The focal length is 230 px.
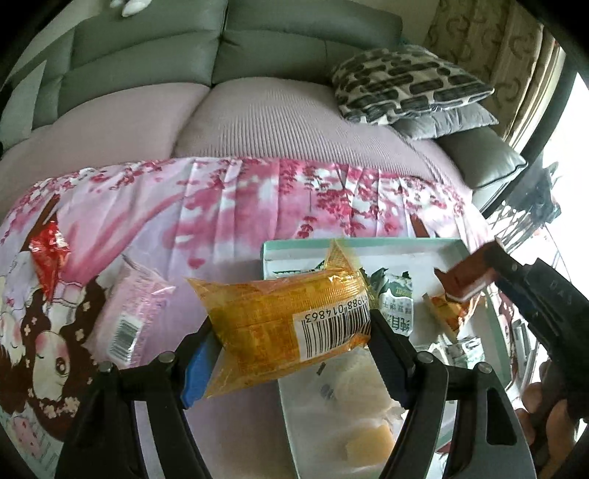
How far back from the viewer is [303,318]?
8.8cm

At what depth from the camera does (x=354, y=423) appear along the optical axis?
14.8cm

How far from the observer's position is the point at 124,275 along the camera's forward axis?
0.498ft

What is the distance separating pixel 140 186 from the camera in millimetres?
239

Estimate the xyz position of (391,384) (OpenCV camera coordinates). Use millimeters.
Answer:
(38, 51, 71)

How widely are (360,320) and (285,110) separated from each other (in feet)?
1.541

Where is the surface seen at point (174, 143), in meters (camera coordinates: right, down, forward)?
(-0.241, -0.223, 0.373)

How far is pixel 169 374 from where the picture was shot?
61mm

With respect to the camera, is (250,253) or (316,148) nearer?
(250,253)

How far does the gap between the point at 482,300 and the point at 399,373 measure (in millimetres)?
275

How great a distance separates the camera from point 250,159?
1.020ft

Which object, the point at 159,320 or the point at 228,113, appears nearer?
the point at 159,320

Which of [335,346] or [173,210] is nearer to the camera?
[335,346]

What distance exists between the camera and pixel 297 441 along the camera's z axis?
0.134m

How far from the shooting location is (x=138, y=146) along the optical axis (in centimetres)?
31.9

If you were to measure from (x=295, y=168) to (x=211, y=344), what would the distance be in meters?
0.278

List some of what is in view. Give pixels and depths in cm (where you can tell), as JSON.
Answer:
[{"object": "yellow packet", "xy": [284, 324], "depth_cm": 8.6}, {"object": "mint-rimmed tray", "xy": [368, 244], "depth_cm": 23.2}, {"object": "red foil packet", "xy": [49, 258]}, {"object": "orange packet", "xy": [447, 313], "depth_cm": 19.3}, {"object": "pink packet", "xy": [126, 317], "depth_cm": 13.5}, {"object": "pink printed cloth", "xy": [228, 206], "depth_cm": 24.8}]

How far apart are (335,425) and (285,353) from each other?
0.123 m
